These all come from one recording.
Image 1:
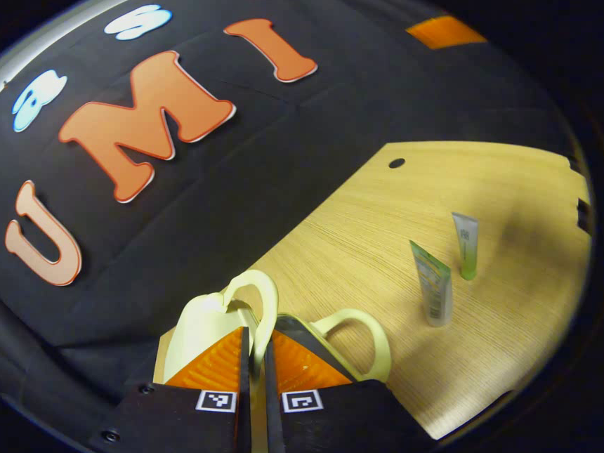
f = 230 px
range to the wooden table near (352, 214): 65 cm
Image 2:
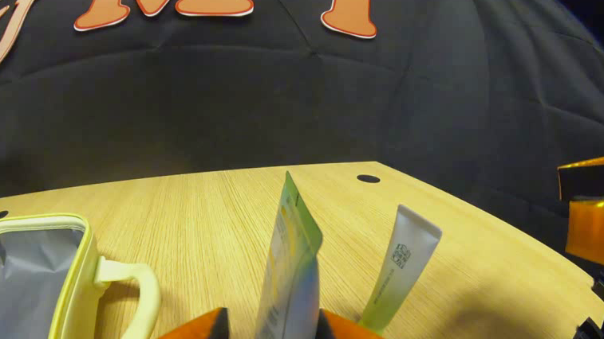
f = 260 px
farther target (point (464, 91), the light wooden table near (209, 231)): Point (464, 91)
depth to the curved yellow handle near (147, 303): 12 cm
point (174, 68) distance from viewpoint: 44 cm
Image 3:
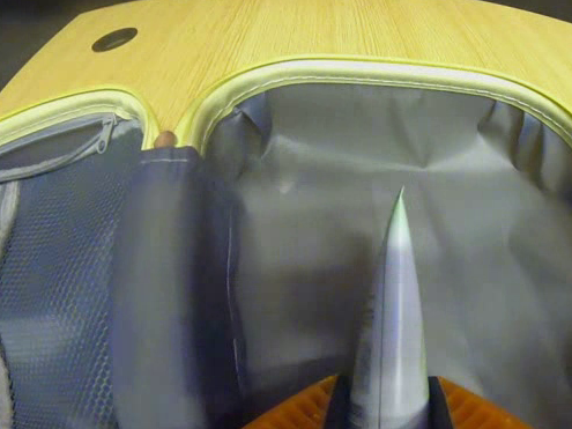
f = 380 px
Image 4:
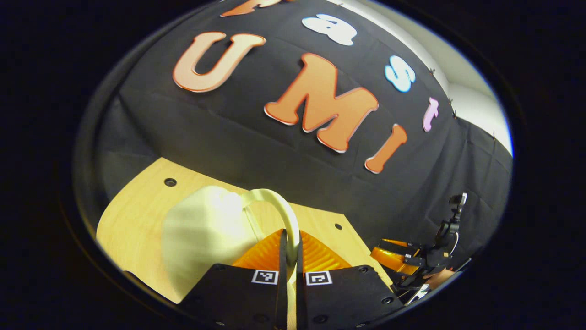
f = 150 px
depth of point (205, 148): 52 cm
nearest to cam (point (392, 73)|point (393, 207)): Point (392, 73)
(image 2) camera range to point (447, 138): 80 cm
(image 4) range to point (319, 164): 64 cm
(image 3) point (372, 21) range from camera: 35 cm
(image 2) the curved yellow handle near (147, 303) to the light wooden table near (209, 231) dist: 20 cm
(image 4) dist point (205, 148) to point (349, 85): 64 cm
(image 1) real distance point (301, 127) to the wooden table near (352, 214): 33 cm
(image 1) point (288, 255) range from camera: 65 cm
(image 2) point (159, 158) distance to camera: 51 cm
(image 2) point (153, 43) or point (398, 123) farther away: Point (398, 123)
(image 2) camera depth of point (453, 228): 37 cm
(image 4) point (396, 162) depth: 70 cm
